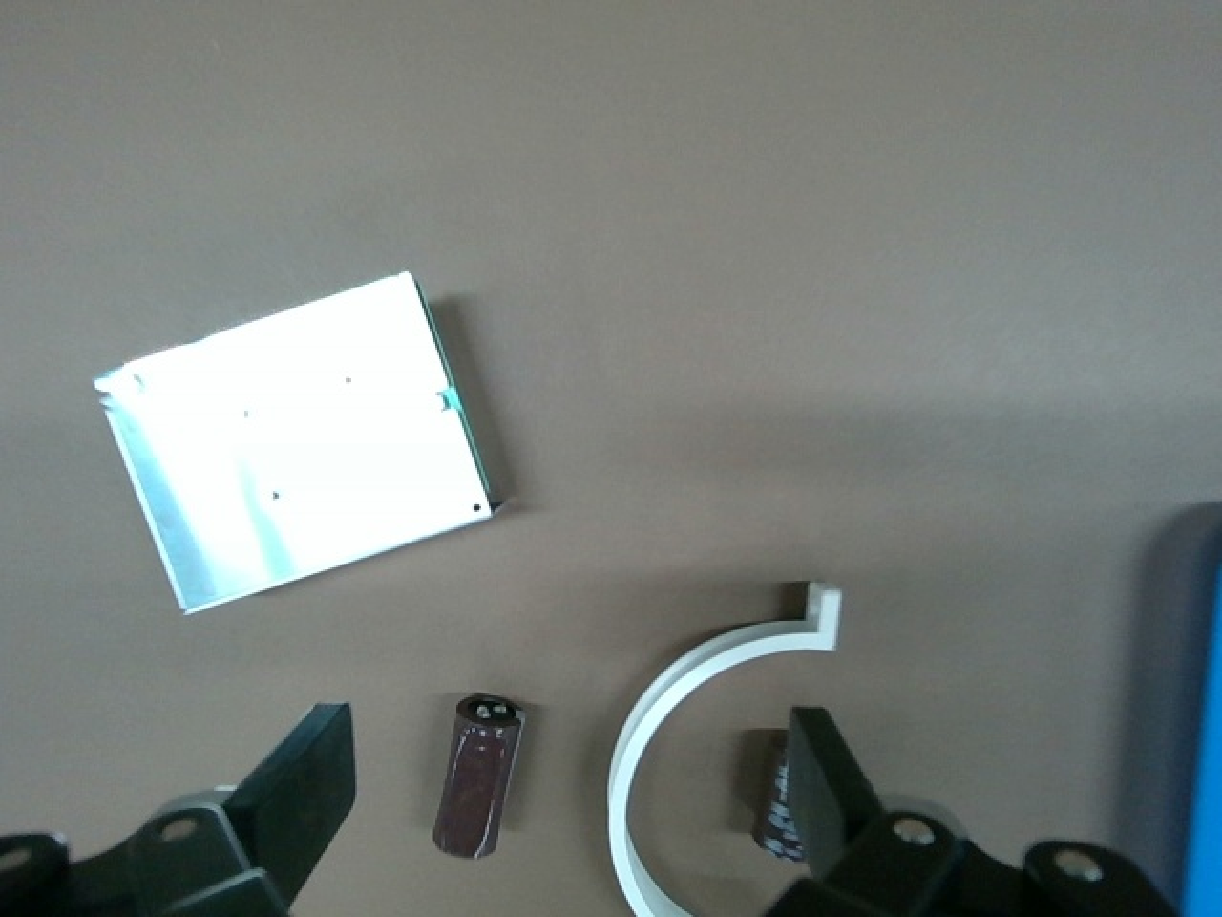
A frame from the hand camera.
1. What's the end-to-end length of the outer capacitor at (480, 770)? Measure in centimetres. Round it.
7 cm.
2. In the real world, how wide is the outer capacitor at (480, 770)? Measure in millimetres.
27 mm.
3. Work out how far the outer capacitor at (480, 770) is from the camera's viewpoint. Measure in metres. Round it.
0.31 m.
